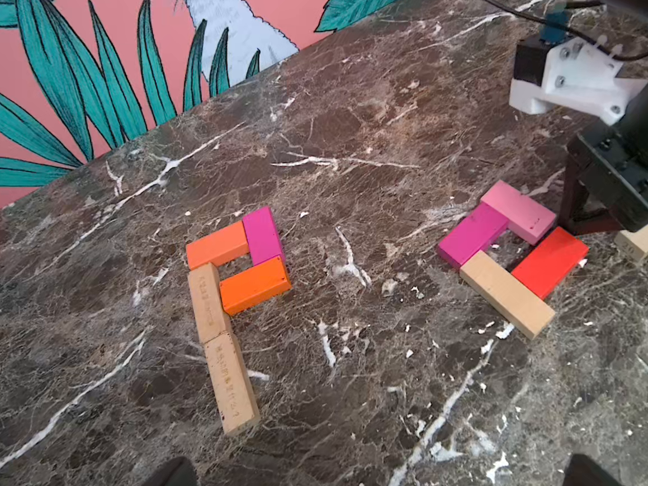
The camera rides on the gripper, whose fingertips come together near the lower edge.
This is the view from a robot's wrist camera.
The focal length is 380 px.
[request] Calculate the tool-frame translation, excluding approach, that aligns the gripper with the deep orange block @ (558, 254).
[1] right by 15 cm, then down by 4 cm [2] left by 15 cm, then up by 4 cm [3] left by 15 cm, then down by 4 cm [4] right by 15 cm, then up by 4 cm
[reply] 1
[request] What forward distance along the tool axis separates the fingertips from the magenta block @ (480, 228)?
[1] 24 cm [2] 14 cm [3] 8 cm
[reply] 1
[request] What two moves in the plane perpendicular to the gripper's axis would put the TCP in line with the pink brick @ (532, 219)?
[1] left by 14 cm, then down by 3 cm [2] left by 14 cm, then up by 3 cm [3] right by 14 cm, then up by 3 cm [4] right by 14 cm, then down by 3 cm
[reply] 4
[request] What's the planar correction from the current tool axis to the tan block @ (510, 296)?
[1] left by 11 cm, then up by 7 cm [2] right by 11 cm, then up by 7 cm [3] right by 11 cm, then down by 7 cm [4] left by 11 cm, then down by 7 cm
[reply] 3
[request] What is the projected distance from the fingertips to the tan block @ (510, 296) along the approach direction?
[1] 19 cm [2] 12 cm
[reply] 1
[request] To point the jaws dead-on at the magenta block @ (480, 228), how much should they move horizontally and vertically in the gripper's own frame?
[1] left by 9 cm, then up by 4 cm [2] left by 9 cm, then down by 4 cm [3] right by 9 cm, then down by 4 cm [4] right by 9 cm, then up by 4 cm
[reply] 3
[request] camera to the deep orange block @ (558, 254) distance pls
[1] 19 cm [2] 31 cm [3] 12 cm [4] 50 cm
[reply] 2
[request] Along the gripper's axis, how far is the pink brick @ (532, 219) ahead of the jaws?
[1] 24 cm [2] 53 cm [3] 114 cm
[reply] 1
